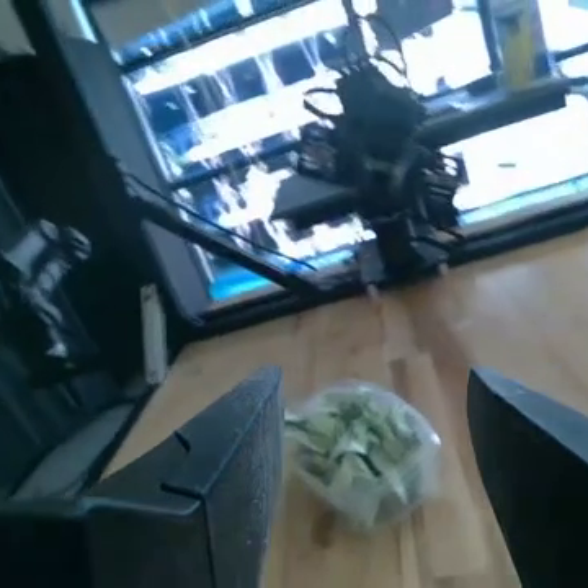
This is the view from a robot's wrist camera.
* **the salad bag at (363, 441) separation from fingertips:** 28.4cm
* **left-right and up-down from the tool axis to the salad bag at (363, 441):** 1.3cm to the right; 17.6cm down
